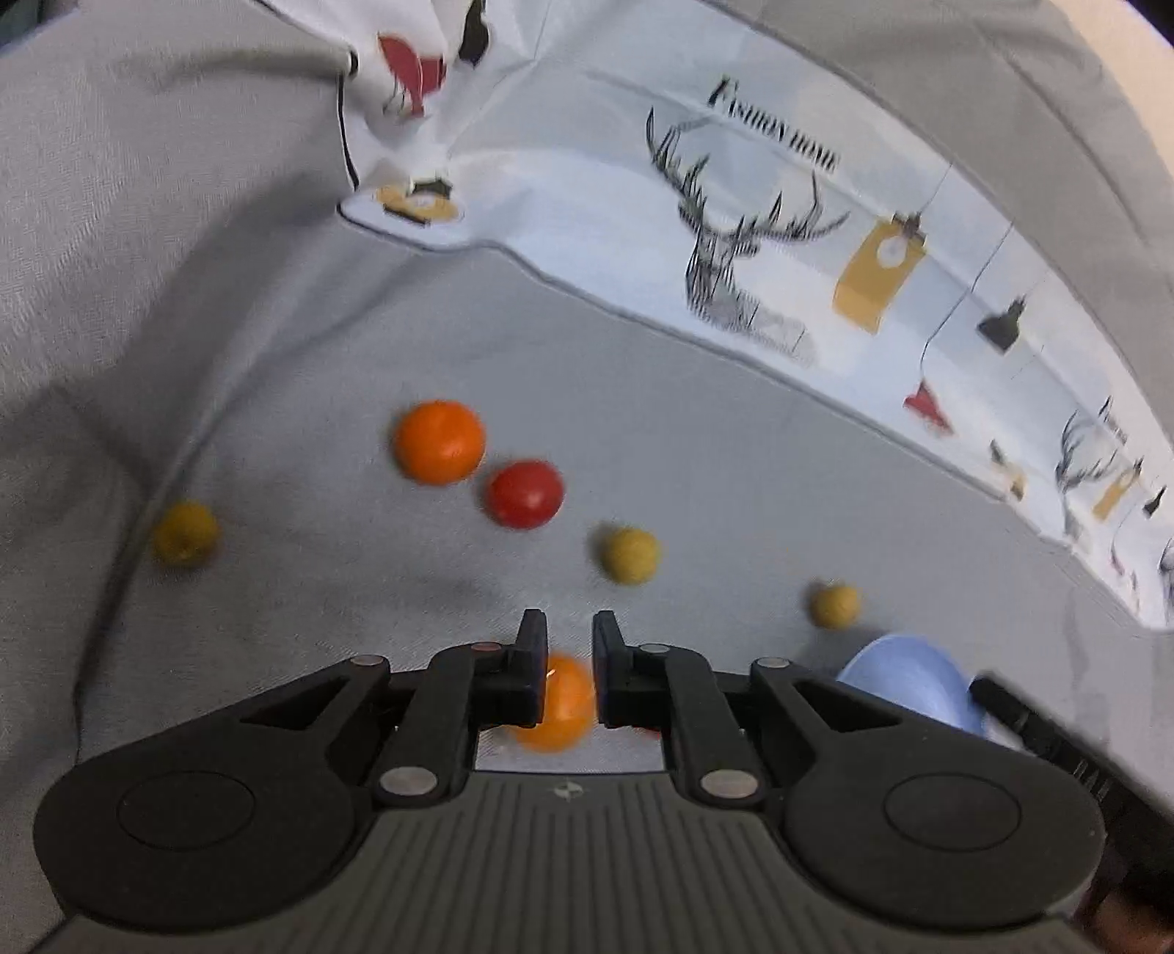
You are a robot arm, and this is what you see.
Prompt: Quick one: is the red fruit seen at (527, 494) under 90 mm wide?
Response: Yes.

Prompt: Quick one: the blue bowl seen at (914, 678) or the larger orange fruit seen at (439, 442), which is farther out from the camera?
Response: The blue bowl.

